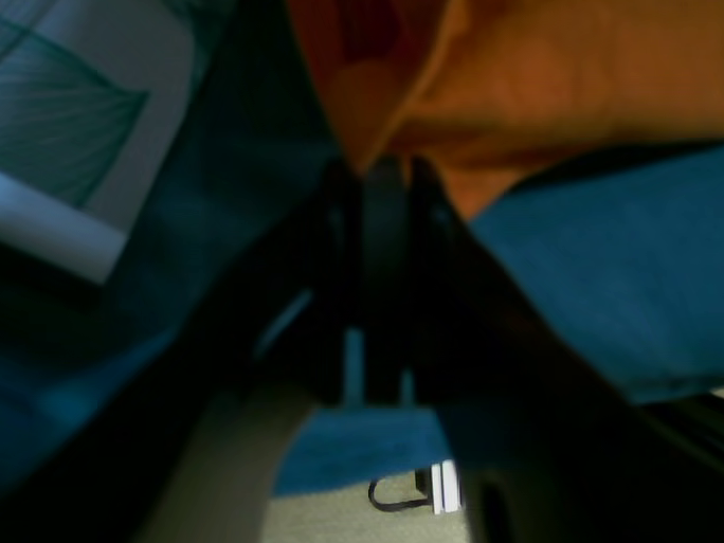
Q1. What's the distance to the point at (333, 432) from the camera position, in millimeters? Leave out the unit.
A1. 179

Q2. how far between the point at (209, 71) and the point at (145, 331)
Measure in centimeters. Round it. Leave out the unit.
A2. 7

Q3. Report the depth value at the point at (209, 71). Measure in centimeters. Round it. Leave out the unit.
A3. 15

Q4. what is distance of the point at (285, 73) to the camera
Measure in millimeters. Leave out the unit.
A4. 158

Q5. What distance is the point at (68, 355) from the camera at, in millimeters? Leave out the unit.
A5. 160

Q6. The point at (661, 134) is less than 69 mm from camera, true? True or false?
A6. False

